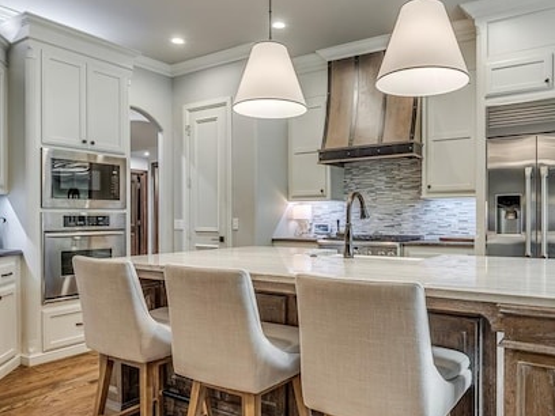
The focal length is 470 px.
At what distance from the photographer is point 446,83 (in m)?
2.37

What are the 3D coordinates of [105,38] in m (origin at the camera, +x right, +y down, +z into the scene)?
(-1.59, -1.57, 4.54)

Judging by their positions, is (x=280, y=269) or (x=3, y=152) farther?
(x=3, y=152)

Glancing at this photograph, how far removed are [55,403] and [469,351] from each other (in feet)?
8.27

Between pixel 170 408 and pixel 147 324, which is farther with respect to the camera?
pixel 170 408

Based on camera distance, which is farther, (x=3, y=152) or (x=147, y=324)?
(x=3, y=152)

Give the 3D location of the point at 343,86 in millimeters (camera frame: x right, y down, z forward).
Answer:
(682, -1235, 4729)

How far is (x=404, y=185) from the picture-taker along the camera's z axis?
15.4ft

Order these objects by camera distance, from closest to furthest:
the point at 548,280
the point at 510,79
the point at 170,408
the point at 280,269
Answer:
the point at 548,280 → the point at 280,269 → the point at 170,408 → the point at 510,79

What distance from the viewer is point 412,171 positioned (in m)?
4.65

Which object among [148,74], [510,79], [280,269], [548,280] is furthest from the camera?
[148,74]

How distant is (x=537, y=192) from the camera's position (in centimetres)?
339

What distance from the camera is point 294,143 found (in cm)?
514

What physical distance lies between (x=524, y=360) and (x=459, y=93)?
10.5 ft

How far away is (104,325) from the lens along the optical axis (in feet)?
6.98

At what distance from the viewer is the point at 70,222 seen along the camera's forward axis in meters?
3.97

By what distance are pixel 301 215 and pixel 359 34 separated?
2.02 m

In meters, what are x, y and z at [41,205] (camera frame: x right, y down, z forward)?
(-1.82, -0.01, 3.78)

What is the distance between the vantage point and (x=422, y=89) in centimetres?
241

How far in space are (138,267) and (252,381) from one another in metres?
0.95

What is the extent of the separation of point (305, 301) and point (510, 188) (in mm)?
2759

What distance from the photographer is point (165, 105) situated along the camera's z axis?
5.41 metres

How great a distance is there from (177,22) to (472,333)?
11.9 ft
